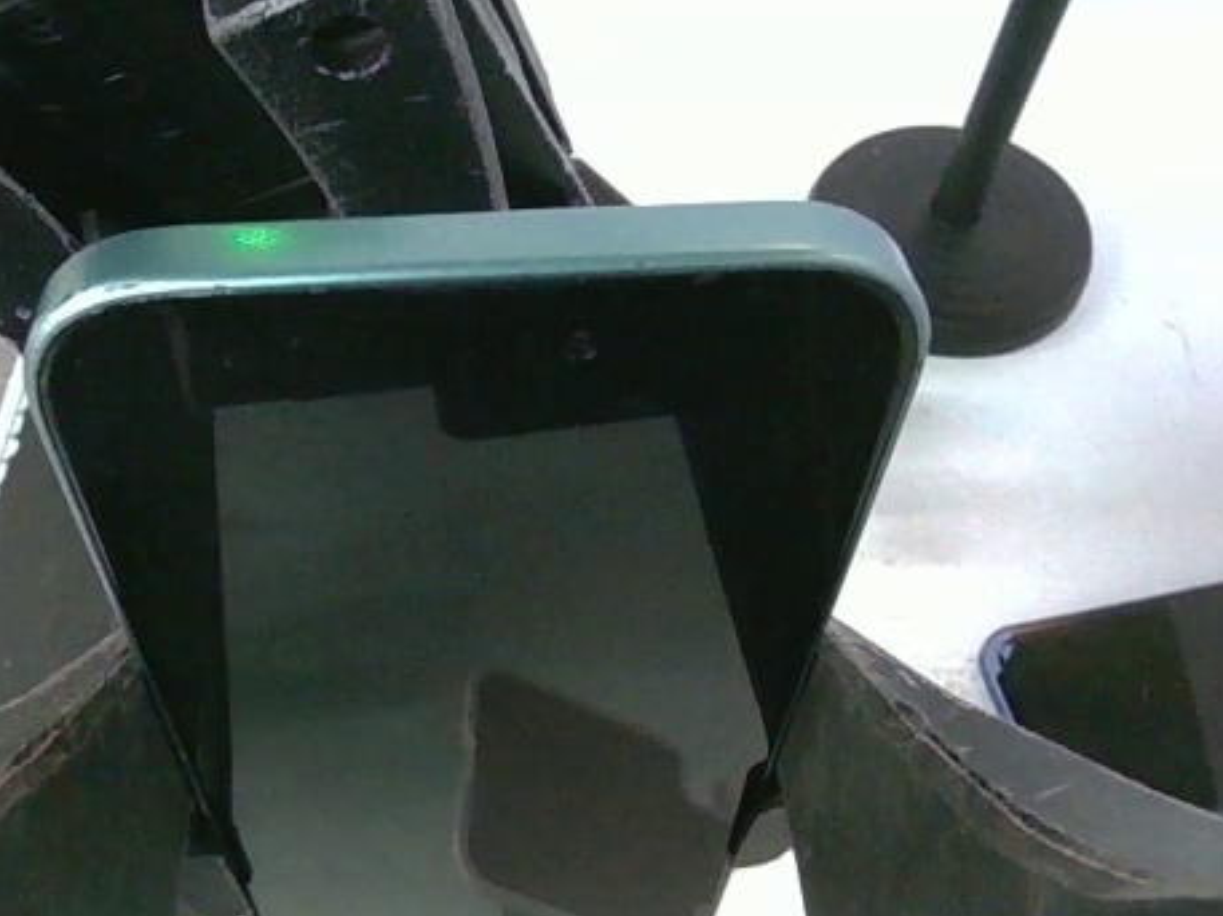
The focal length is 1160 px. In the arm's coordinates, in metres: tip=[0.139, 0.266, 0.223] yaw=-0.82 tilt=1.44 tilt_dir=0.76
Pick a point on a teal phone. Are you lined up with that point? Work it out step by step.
Teal phone: pixel (469, 453)
Spot straight below the gripper: (493, 627)
Gap right in the image ≈ 0.002 m
Gap up in the image ≈ -0.011 m (as if seen from straight overhead; perspective puts the point's pixel above the landing spot)
Image right, in the arm's axes = (cos(yaw), sin(yaw)) = (cos(-0.82), sin(-0.82)) = (0.682, -0.731)
Image up, in the arm's axes = (-sin(yaw), cos(yaw)) = (0.731, 0.682)
Move = gap right * image right + gap up * image up = 0.002 * (0.682, -0.731) + (-0.011) * (0.731, 0.682) = (-0.007, -0.009) m
Goal = tip + move = (0.139, 0.266) + (-0.007, -0.009) = (0.132, 0.257) m
Distance to move = sqrt((-0.007)^2 + (-0.009)^2) = 0.011 m
Lined up (within 0.02 m)? 0.011 < 0.02, so yes
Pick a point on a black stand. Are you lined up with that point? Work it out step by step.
Black stand: pixel (983, 212)
Spot straight below the gripper: (493, 627)
Gap right in the image ≈ 0.181 m
Gap up in the image ≈ 0.266 m
Image right, in the arm's axes = (cos(yaw), sin(yaw)) = (cos(-0.82), sin(-0.82)) = (0.682, -0.731)
Image up, in the arm's axes = (-sin(yaw), cos(yaw)) = (0.731, 0.682)
Move = gap right * image right + gap up * image up = 0.181 * (0.682, -0.731) + 0.266 * (0.731, 0.682) = (0.318, 0.049) m
Goal = tip + move = (0.139, 0.266) + (0.318, 0.049) = (0.457, 0.315) m
Distance to move = sqrt(0.318^2 + 0.049^2) = 0.322 m
Lined up (within 0.02 m)? 0.322 >= 0.02, so no
